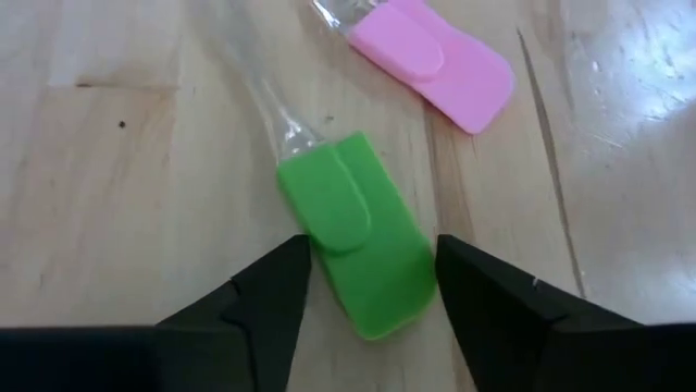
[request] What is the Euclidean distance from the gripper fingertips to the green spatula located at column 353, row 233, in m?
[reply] 0.018 m
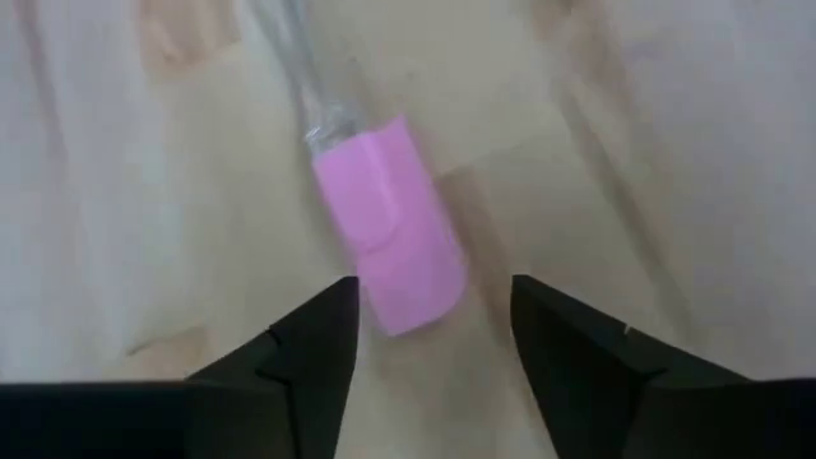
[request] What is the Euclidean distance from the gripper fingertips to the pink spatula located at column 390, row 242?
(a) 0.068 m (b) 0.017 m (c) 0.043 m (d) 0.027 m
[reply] d
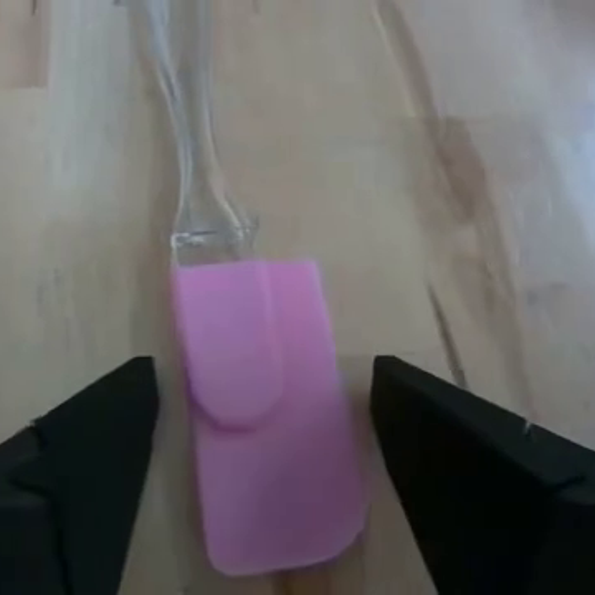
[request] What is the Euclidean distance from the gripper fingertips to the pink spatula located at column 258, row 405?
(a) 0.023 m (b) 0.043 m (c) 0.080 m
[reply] a
